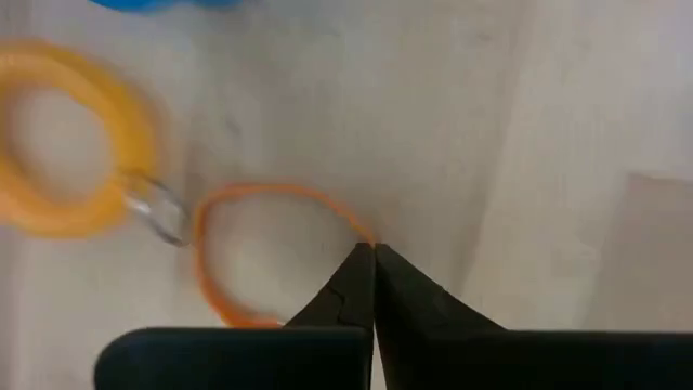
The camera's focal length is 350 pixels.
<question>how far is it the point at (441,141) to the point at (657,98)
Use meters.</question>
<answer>About 0.072 meters, straight-line.</answer>
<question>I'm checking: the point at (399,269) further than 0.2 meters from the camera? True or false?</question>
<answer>false</answer>
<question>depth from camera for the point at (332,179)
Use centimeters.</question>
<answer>Approximately 10.7 centimeters.</answer>
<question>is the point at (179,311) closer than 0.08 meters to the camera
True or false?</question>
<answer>false</answer>
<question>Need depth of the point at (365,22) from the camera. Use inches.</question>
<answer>About 3.9 inches.</answer>
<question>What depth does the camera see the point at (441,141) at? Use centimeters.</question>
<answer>The point at (441,141) sits about 10.8 centimeters away.</answer>
